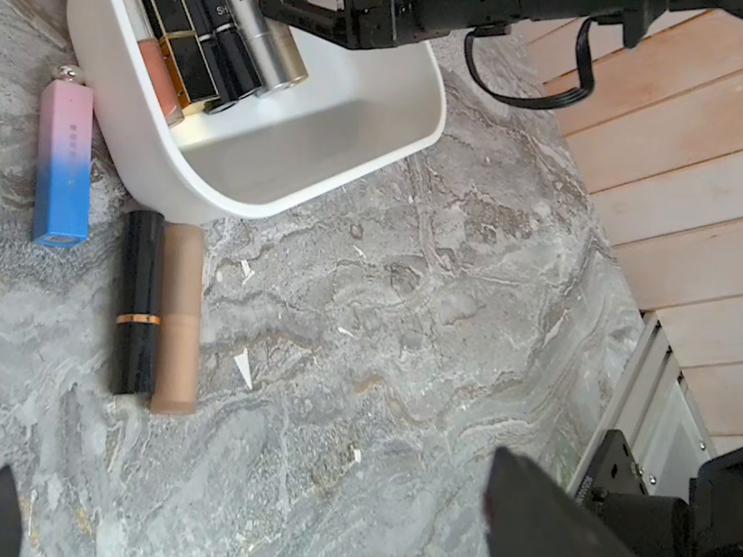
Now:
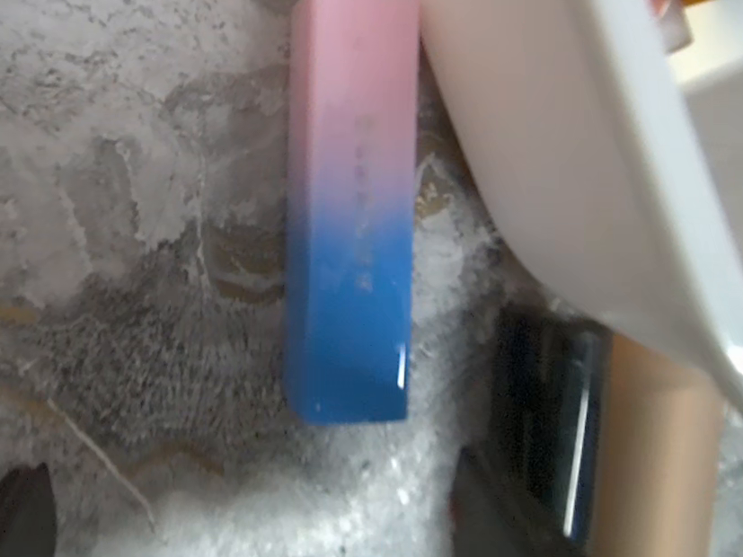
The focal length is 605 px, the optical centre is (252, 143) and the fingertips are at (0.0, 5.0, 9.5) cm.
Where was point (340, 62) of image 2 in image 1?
[64, 106]
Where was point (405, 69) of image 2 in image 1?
[88, 115]
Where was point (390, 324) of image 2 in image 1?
[81, 199]
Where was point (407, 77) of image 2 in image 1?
[88, 119]
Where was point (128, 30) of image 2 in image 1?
out of view
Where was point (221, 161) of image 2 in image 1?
[7, 148]
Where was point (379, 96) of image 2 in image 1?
[79, 120]
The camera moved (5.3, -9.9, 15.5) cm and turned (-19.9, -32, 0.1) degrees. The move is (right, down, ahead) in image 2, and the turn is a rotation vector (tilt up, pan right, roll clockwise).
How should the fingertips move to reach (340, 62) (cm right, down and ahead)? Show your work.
Match in image 1: (64, 106)
Lens distortion: small
With the camera's turn undone = (64, 106) rotated by (19.9, 32, -0.1) degrees = (413, -122)
Parallax in y = -122 − 62 = -184 px
Pixels from centre = -122 − 143 = -265 px
Depth = (focal length × move down − pixels from centre × move ahead) ÷ parallax = (605 × (-9.9) − (-265) × 15.5) ÷ (-184) = (-5989.5 − (-4107.5)) ÷ (-184) = -1882 ÷ (-184) = 10.2 cm
Right of the camera = (x − centre x) × depth ÷ focal length = (340 − 252) × 10.2 ÷ 605 = 1.5 cm
Down from the camera = (y − centre y) × depth ÷ focal length = (62 − 143) × 10.2 ÷ 605 = -1.4 cm
Offset = (right, down, depth) − fingertips = (1.5, -1.4, 10.2) − (0.0, 5.0, 9.5) = (1.5, -6.4, 0.7) cm
Between the fingers? no
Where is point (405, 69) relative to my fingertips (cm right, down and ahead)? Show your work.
Match in image 1: (88, 115)
Lens distortion: small
With the camera's turn undone = (88, 115) rotated by (19.9, 32, -0.1) degrees = (439, -115)
Parallax in y = -115 − 69 = -184 px
Pixels from centre = -115 − 143 = -258 px
Depth = (focal length × move down − pixels from centre × move ahead) ÷ parallax = (605 × (-9.9) − (-258) × 15.5) ÷ (-184) = (-5989.5 − (-3999)) ÷ (-184) = -1990.5 ÷ (-184) = 10.8 cm
Right of the camera = (x − centre x) × depth ÷ focal length = (405 − 252) × 10.8 ÷ 605 = 2.7 cm
Down from the camera = (y − centre y) × depth ÷ focal length = (69 − 143) × 10.8 ÷ 605 = -1.3 cm
Offset = (right, down, depth) − fingertips = (2.7, -1.3, 10.8) − (0.0, 5.0, 9.5) = (2.7, -6.3, 1.3) cm
Between the fingers? no
